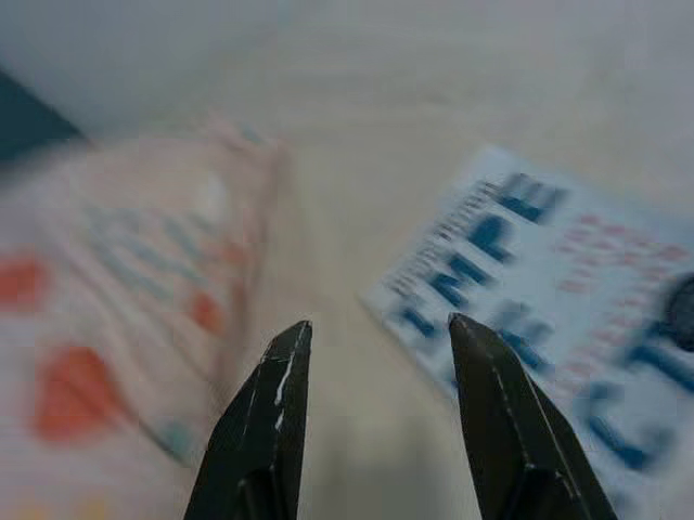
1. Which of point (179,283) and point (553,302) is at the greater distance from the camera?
Point (179,283)
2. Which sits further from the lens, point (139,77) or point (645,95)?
Point (139,77)
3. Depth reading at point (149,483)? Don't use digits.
Two hundred twenty-three millimetres
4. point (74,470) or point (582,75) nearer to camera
Point (74,470)
